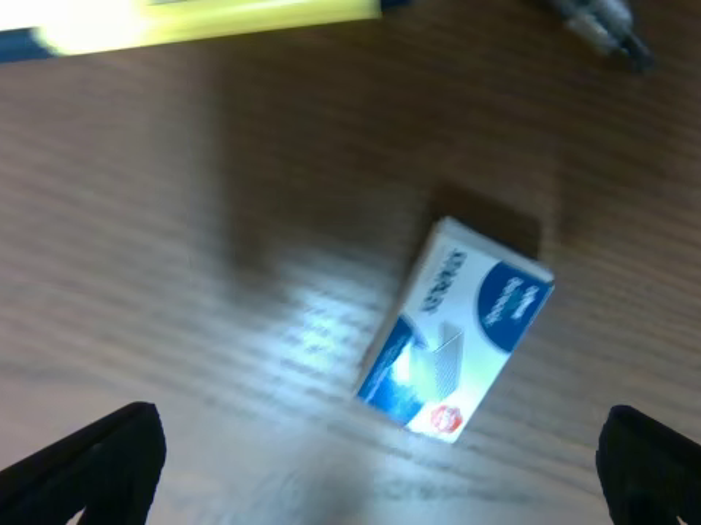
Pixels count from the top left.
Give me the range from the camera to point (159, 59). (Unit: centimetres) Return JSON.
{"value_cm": 11.8}
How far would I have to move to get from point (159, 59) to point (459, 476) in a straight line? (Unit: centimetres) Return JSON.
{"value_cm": 14.5}
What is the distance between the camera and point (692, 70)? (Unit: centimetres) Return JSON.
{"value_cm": 10.6}
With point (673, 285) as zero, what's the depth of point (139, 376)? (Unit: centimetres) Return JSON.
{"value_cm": 2.5}
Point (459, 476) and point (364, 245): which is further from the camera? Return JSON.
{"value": "point (459, 476)"}
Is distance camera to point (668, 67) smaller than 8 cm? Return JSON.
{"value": false}
